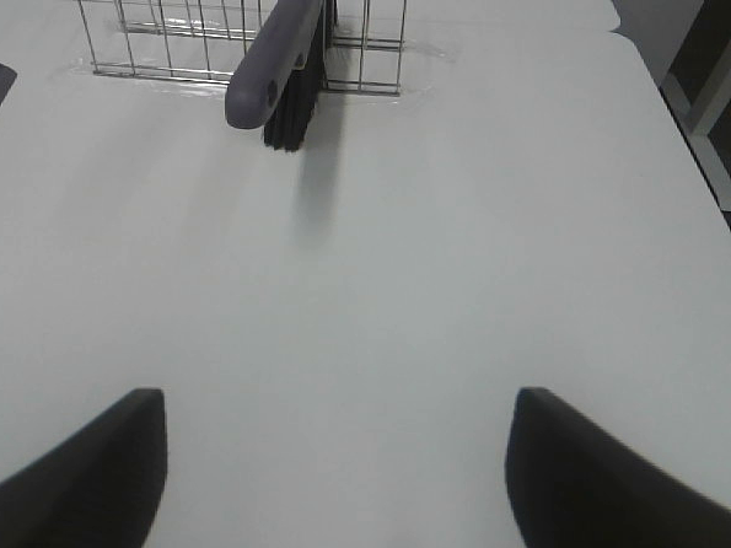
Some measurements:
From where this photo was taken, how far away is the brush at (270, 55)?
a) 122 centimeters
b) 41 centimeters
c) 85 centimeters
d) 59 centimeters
b) 41 centimeters
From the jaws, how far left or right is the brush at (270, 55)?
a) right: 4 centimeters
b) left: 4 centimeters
b) left: 4 centimeters
